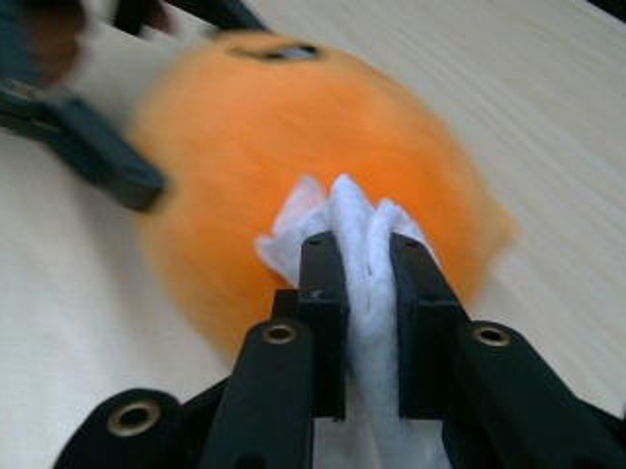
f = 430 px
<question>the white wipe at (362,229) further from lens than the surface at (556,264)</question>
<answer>No.</answer>
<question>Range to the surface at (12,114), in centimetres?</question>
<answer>11.9 cm.</answer>
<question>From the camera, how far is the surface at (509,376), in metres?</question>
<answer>0.058 m.</answer>
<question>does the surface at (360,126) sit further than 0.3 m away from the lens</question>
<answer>No.</answer>
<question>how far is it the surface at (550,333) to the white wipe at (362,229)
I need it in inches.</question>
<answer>6.0 in.</answer>
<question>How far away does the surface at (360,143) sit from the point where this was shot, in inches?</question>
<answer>4.9 in.</answer>
